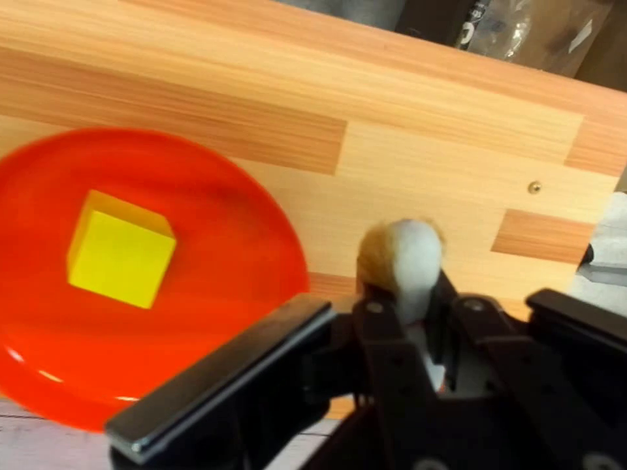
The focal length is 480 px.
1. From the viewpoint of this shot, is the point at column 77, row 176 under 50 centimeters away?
Yep
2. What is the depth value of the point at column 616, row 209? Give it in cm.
100.1 centimeters
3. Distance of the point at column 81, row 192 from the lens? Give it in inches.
9.8 inches
